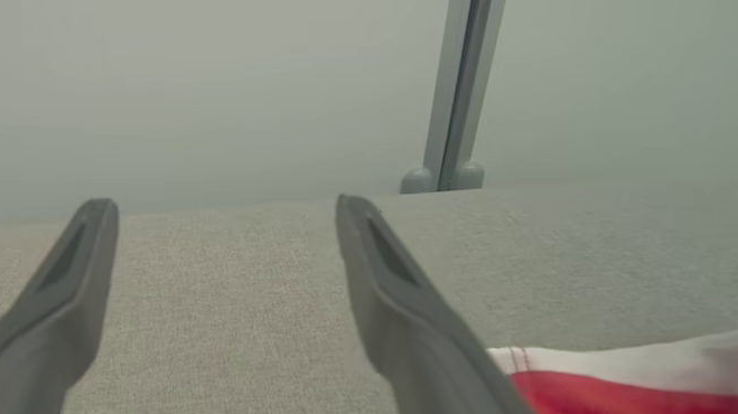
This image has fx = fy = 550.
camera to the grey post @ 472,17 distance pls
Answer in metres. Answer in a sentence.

The camera is separated from the grey post @ 472,17 by 0.702 metres.

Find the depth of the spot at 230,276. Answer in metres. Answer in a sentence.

The spot at 230,276 has a depth from the camera of 0.333 metres.

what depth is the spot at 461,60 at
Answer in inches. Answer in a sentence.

The depth of the spot at 461,60 is 28.6 inches.

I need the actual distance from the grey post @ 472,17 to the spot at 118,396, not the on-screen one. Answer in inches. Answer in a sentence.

Measured point to point, the grey post @ 472,17 and the spot at 118,396 are 23.9 inches apart.

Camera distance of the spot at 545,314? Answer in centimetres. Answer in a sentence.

In this image, the depth of the spot at 545,314 is roughly 33.1 centimetres.

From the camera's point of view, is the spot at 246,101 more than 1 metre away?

no

